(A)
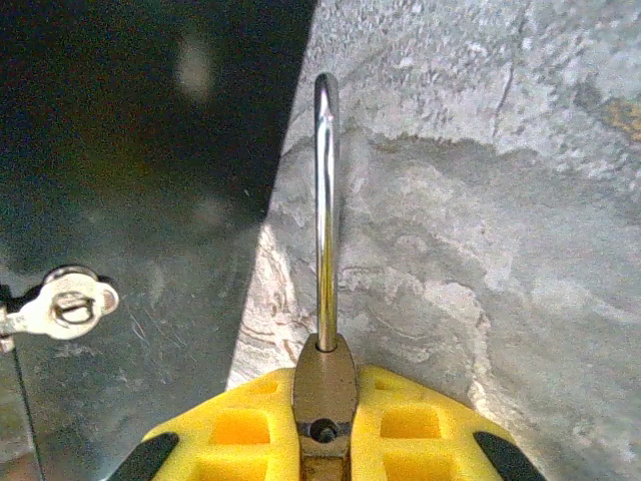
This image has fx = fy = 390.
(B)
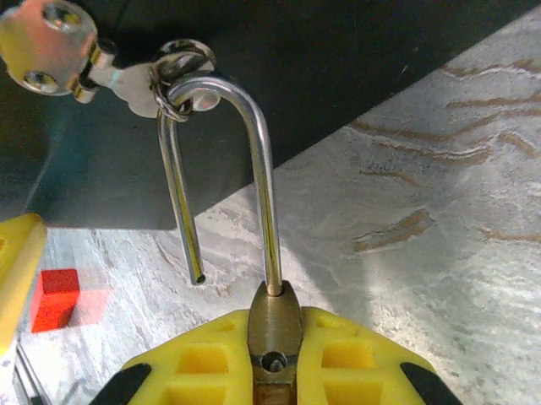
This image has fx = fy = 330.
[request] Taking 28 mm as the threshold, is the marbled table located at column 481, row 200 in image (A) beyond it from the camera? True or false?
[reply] True.
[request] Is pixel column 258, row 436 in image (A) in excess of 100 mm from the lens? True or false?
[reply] False.
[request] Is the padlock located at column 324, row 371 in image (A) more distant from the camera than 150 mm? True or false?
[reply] False.
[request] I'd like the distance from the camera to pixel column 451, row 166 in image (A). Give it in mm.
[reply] About 71 mm.
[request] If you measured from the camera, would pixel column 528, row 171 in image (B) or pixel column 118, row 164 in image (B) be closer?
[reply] Pixel column 528, row 171 in image (B).
